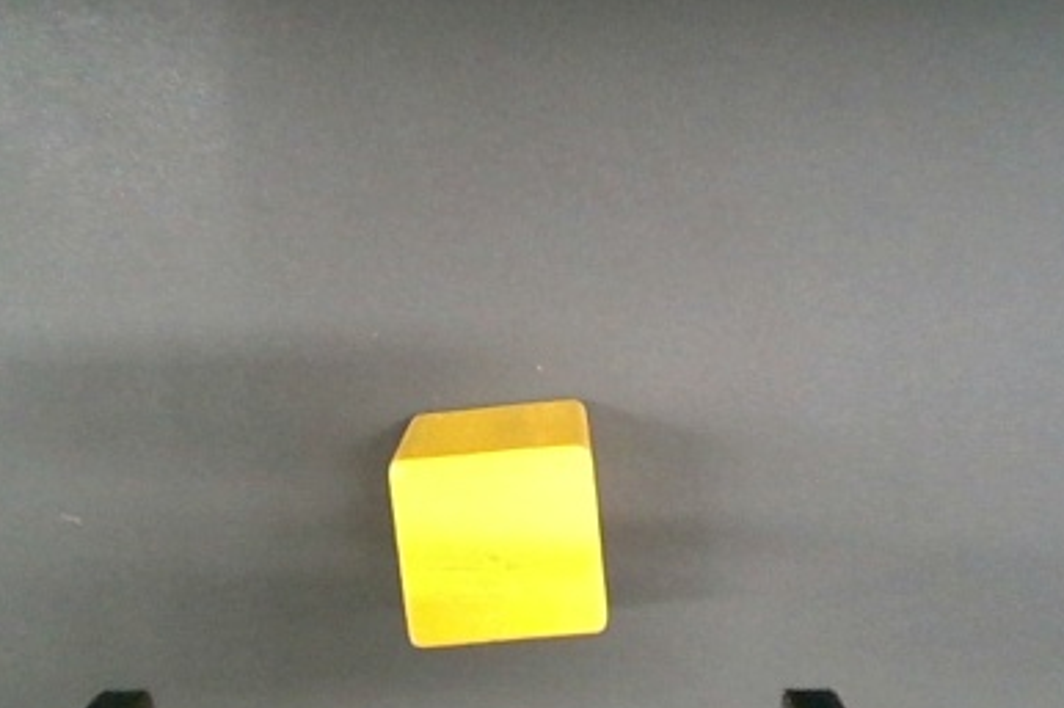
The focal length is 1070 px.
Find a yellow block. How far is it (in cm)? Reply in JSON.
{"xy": [494, 483], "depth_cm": 25.1}
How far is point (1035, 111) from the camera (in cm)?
29.4
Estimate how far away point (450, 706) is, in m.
0.321
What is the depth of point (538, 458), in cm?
25.1
